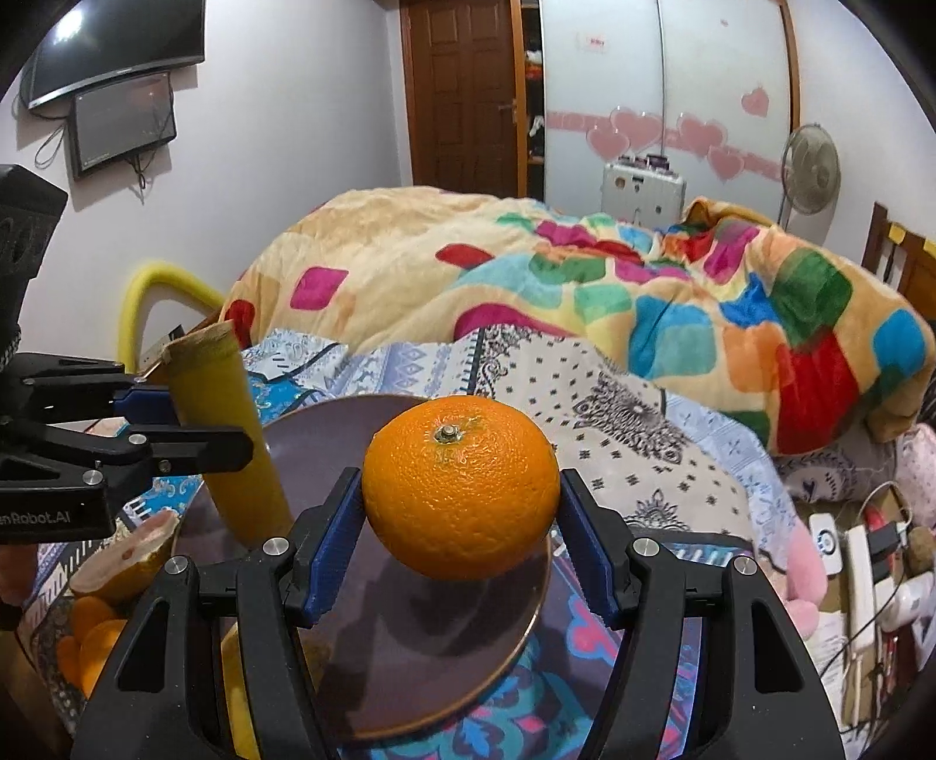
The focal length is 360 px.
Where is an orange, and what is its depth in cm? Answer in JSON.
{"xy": [460, 481], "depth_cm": 9.1}
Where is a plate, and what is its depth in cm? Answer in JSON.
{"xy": [414, 645], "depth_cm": 12.1}
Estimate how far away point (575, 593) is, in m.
0.140
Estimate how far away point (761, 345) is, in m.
0.329
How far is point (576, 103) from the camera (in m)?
1.315
